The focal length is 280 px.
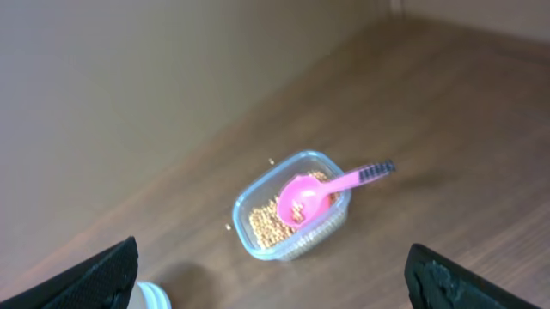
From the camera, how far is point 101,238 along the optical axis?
2.027ft

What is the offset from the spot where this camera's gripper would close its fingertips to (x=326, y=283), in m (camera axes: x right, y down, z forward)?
(0.070, 0.130, 0.257)

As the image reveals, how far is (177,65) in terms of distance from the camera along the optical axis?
55.5 centimetres

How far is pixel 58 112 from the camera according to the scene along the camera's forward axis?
0.51 meters

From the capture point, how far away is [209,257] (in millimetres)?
458

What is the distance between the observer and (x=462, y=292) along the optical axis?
0.221 feet

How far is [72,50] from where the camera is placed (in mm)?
471

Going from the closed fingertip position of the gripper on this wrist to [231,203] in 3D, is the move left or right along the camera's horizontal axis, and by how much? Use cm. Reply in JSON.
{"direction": "left", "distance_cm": 7.4}

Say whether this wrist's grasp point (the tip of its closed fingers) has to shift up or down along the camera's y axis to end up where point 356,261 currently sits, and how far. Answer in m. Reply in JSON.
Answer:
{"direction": "down", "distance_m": 0.102}

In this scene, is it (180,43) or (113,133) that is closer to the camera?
(180,43)

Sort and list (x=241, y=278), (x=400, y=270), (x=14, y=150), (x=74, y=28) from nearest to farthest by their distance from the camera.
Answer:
(x=400, y=270), (x=241, y=278), (x=74, y=28), (x=14, y=150)

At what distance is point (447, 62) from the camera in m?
0.50

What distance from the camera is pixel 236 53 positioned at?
0.59 metres

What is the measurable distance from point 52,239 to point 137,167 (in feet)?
0.87

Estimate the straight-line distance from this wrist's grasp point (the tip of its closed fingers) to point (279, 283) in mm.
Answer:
317

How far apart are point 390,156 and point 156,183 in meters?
0.51

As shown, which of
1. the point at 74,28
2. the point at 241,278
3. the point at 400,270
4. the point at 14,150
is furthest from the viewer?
the point at 14,150

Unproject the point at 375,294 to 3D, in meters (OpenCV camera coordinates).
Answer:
(0.120, 0.163, 0.320)

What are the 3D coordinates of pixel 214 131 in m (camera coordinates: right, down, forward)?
(-0.139, -0.054, 0.671)

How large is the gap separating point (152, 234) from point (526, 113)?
0.65m

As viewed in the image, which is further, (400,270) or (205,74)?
(205,74)

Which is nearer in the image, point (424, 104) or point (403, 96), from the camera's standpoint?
point (424, 104)

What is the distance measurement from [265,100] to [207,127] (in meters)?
0.15

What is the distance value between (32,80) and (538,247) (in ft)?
2.44

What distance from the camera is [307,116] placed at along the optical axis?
1.877 ft

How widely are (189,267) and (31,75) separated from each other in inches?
16.54

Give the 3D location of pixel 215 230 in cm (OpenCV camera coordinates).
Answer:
(-9.9, 13.4, 48.8)
